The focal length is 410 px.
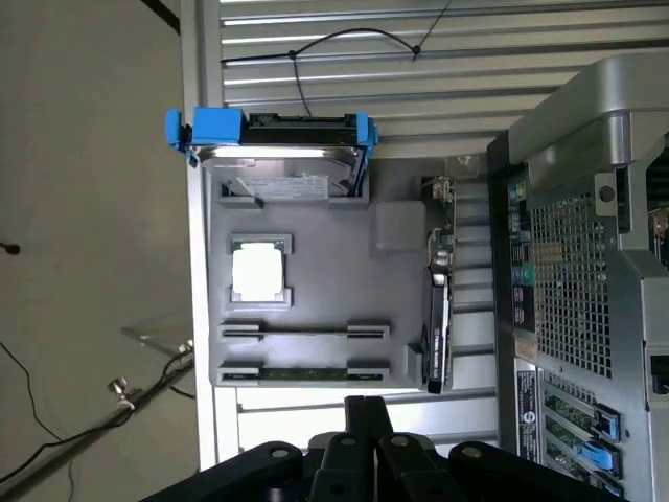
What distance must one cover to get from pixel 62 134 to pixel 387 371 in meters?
1.346

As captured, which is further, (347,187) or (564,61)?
(564,61)

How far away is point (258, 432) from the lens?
0.376 meters

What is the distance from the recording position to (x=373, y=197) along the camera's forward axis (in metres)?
0.372

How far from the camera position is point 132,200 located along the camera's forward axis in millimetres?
1236

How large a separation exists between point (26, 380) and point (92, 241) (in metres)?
0.460

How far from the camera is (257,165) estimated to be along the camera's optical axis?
246 mm

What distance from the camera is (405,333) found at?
0.367 m

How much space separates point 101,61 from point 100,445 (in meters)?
1.164

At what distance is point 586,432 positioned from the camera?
0.876 ft

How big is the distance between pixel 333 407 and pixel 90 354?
3.677 ft

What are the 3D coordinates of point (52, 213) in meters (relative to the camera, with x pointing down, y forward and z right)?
(-0.128, 1.240, -0.855)

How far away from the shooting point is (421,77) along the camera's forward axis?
1.270ft

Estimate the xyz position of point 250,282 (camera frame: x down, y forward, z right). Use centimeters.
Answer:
(2.3, 35.6, -7.2)

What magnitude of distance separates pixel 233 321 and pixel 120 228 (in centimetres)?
104.1

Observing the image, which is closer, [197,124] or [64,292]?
[197,124]

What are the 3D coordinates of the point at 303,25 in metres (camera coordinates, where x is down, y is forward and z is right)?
(-0.220, 0.390, -0.029)

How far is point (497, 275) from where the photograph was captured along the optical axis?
1.198 ft

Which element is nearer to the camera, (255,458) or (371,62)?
(255,458)

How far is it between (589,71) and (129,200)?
126.6 centimetres

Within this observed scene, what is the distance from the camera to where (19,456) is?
3.968 ft

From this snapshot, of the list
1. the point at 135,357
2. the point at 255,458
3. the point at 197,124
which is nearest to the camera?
the point at 255,458

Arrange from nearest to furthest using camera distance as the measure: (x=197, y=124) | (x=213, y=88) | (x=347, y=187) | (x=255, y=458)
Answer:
(x=255, y=458) → (x=197, y=124) → (x=347, y=187) → (x=213, y=88)
